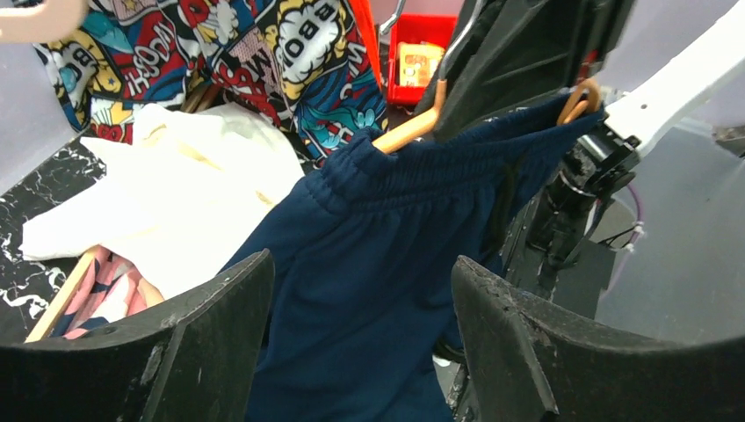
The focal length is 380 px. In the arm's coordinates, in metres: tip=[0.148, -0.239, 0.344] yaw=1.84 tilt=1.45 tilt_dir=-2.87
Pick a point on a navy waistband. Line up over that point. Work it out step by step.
Navy waistband: pixel (365, 176)
Where the gripper would land: (356, 377)
Error right in the picture ≈ 0.002 m
Error up in the picture ≈ 0.057 m
Picture right, in the arm's axes = (cos(yaw), sin(yaw)) = (cos(1.84), sin(1.84)) = (-0.266, 0.964)
Picture up, in the arm's axes = (-sin(yaw), cos(yaw)) = (-0.964, -0.266)
Move = error right × picture right + error up × picture up = 0.002 × (-0.266, 0.964) + 0.057 × (-0.964, -0.266) = (-0.055, -0.013) m
Goal = tip + move = (0.148, -0.239) + (-0.055, -0.013) = (0.093, -0.252) m
Length of the move = √((-0.055)² + (-0.013)²) = 0.057 m
Lined up before moving (within 0.02 m)? 0.057 ≥ 0.02, so no
